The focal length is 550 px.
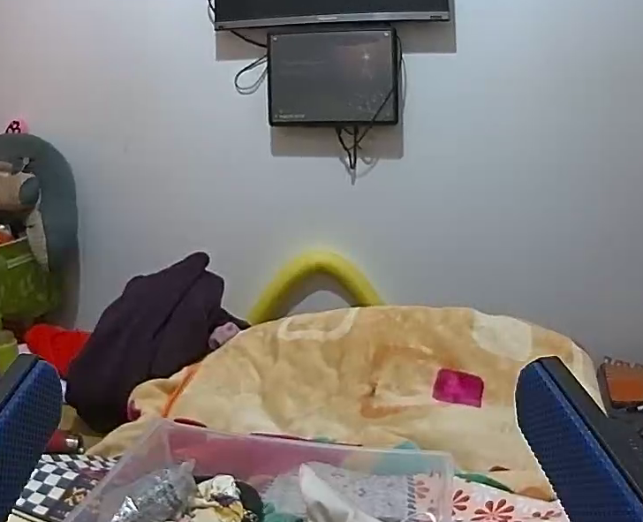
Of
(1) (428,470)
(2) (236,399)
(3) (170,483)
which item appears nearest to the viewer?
(3) (170,483)

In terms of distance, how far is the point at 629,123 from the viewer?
4.924 feet

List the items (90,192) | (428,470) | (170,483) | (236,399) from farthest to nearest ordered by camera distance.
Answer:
(90,192) → (236,399) → (428,470) → (170,483)

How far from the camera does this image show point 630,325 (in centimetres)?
166.4

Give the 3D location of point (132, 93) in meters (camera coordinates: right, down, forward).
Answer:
(-0.653, -0.575, 1.747)

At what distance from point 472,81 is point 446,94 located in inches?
3.54

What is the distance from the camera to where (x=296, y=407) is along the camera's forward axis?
2.915 feet

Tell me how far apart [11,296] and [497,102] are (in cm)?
168.2

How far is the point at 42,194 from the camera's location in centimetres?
173.4

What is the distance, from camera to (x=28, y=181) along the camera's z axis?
1.700 m

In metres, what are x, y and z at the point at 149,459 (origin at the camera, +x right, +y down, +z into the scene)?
(-0.145, 0.174, 0.435)

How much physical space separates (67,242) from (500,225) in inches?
56.91

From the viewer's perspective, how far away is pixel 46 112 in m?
1.814

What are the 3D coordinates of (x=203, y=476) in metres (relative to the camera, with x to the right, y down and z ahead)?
(-0.102, 0.194, 0.455)

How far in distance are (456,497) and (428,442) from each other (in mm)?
208

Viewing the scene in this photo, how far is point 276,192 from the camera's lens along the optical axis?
1752 millimetres

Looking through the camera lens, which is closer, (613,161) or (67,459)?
(67,459)

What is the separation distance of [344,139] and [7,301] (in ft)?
4.010

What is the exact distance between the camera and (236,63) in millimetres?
1669

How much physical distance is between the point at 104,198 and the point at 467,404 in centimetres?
151.1

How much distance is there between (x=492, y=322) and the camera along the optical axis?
0.990 metres

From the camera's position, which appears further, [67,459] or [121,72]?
[121,72]

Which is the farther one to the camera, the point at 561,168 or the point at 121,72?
the point at 121,72
